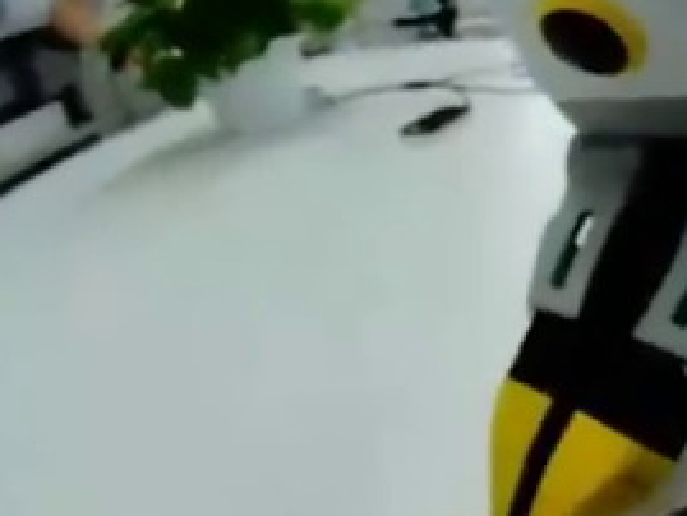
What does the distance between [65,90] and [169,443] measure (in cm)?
288.5

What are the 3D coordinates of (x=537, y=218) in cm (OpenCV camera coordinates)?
(12.2, -2.7, 33.0)

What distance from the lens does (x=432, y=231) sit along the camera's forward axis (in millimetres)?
341

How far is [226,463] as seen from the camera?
19.5 cm

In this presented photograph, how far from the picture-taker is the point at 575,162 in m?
0.160

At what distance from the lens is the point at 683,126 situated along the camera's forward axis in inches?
4.67

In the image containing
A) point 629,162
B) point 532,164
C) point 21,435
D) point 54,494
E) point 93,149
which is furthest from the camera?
point 93,149

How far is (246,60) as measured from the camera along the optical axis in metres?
0.671

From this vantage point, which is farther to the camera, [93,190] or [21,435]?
[93,190]

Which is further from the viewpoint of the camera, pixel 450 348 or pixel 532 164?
pixel 532 164

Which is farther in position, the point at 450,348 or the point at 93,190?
the point at 93,190

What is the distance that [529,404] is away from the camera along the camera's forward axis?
0.137m

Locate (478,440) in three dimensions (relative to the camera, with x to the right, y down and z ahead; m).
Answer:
(0.046, 0.064, 0.178)

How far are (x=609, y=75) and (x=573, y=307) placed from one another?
0.211ft

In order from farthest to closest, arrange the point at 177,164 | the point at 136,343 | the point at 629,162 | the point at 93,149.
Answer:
the point at 93,149, the point at 177,164, the point at 136,343, the point at 629,162

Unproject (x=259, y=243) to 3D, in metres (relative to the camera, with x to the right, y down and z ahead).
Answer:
(-0.060, -0.010, 0.380)

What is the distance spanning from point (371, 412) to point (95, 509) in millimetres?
120

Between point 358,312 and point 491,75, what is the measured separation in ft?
2.477

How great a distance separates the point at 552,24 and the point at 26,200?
882 mm

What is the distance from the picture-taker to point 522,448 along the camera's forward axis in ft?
0.437

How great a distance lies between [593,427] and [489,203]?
269 millimetres

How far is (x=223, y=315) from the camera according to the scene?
29.8 centimetres

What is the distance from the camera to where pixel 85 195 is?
0.675 m
